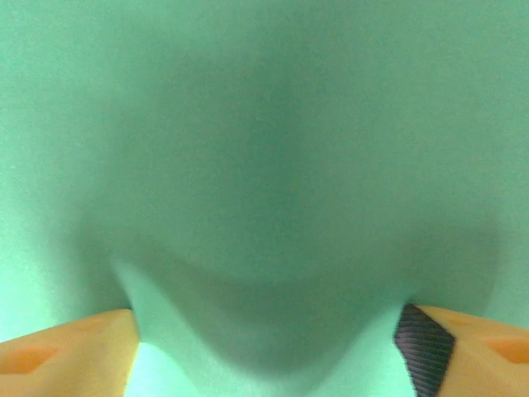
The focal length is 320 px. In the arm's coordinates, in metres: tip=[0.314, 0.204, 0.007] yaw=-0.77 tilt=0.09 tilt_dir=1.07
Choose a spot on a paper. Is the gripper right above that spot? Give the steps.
Paper: at (264, 124)
Going straight down, the gripper lands at: (271, 321)
Offset right in the image ≈ -0.001 m
Offset up in the image ≈ 0.056 m
Image right, in the arm's axes = (cos(yaw), sin(yaw)) = (cos(-0.77), sin(-0.77)) = (0.718, -0.696)
Image up, in the arm's axes = (-sin(yaw), cos(yaw)) = (0.696, 0.718)
Move = offset right * image right + offset up * image up = -0.001 * (0.718, -0.696) + 0.056 * (0.696, 0.718) = (0.038, 0.041) m
Target = tip + move = (0.314, 0.204) + (0.038, 0.041) = (0.352, 0.245) m
Distance to move = sqrt(0.038^2 + 0.041^2) = 0.056 m
Lined up (within 0.02 m)? 0.056 >= 0.02, so no
